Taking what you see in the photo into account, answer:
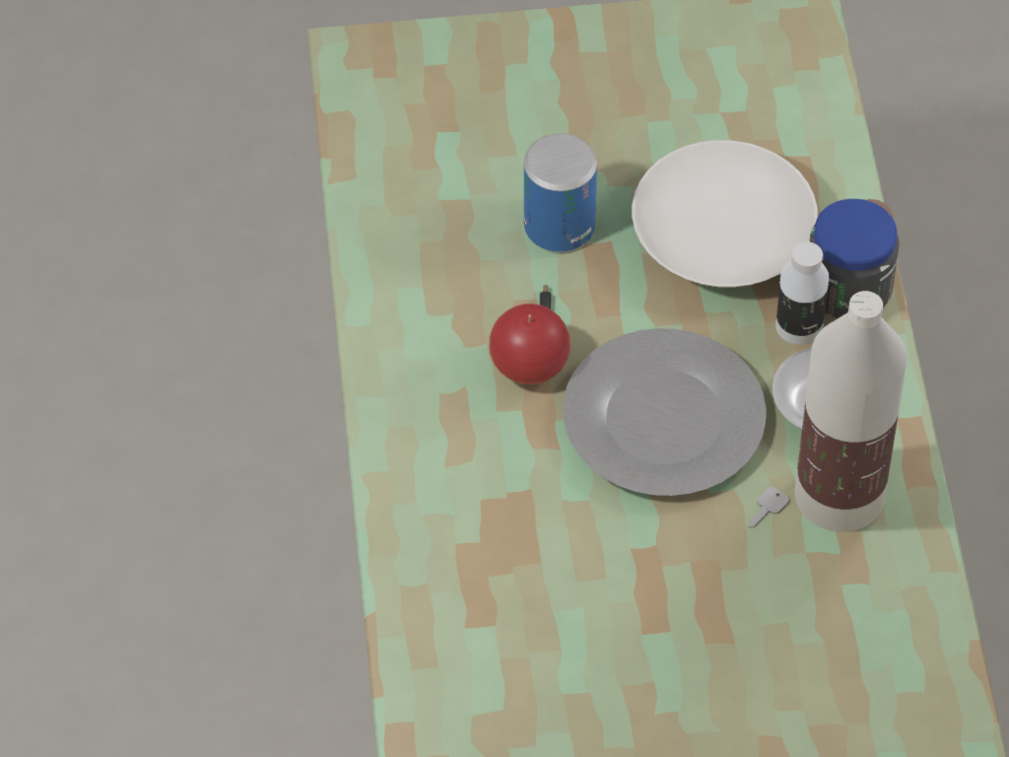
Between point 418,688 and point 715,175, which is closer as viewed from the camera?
point 418,688

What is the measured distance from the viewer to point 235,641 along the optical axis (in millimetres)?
4091

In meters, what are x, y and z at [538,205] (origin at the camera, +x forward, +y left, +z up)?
(3.347, -0.034, 0.175)

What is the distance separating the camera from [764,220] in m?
3.421

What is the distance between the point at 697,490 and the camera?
3216 mm

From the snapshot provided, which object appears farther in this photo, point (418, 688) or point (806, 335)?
point (806, 335)

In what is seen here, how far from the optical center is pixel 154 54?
4643 millimetres

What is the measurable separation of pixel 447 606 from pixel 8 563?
3.776 feet

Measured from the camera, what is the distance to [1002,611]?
4.109m

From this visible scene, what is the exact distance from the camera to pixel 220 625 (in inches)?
161.60

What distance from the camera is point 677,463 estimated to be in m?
3.247

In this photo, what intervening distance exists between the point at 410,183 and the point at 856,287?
489 millimetres

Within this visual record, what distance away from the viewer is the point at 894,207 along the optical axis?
4.477m

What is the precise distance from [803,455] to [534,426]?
286 millimetres

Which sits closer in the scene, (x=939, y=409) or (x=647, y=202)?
(x=647, y=202)

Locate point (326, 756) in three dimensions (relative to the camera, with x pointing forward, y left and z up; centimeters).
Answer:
(399.7, 21.5, -45.7)

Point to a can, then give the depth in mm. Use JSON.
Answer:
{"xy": [560, 192], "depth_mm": 3318}

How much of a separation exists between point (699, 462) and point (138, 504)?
1.170m
